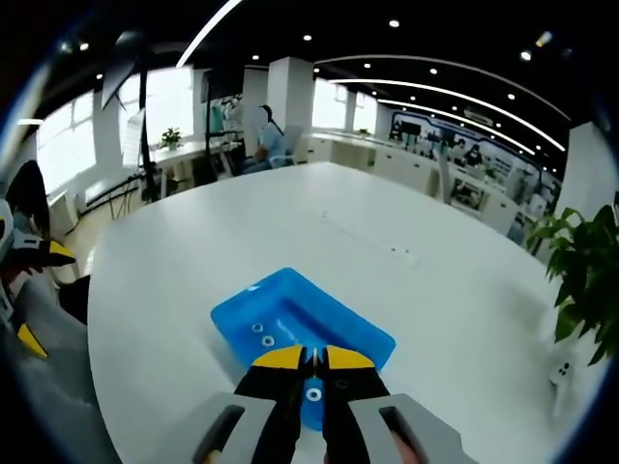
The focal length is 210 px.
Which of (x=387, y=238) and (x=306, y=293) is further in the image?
(x=387, y=238)

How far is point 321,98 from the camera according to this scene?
14.042 ft

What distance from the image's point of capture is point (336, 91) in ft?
14.460

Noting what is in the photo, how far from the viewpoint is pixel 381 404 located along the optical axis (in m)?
0.049

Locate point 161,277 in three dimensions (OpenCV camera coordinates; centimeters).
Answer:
(-27.1, 5.8, 29.1)

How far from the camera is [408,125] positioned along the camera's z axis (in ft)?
12.917

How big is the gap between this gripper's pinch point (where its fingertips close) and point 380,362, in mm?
90

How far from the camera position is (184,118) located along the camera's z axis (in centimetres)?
301.0

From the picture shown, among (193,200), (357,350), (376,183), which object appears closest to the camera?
(357,350)

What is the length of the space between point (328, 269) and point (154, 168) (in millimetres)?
851

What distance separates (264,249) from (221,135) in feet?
5.080

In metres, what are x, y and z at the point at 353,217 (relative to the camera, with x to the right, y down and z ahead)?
(0.111, -0.076, 0.537)

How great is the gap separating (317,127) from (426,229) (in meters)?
5.163

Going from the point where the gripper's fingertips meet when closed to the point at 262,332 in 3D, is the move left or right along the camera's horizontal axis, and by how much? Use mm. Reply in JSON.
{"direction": "left", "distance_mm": 66}

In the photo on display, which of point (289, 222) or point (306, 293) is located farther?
point (289, 222)

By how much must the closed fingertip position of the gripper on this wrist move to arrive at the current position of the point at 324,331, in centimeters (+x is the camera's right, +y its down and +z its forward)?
(1.2, 4.7, 11.8)

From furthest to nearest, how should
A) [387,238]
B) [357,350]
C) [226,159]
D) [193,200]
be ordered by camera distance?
1. [226,159]
2. [193,200]
3. [387,238]
4. [357,350]

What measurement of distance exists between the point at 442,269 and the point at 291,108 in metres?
3.859

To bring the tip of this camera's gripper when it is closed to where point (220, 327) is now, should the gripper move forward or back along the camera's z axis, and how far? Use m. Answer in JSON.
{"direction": "forward", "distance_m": 0.065}

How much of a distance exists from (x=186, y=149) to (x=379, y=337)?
8.536 feet

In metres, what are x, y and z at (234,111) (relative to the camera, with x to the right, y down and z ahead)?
(-0.906, -1.568, 1.898)

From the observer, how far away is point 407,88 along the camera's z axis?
371.3 cm

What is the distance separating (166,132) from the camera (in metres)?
2.068

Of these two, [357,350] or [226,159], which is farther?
[226,159]

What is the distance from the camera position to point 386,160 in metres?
2.342

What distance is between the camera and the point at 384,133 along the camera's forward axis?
18.410 feet

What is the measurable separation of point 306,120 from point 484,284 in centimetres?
418.6
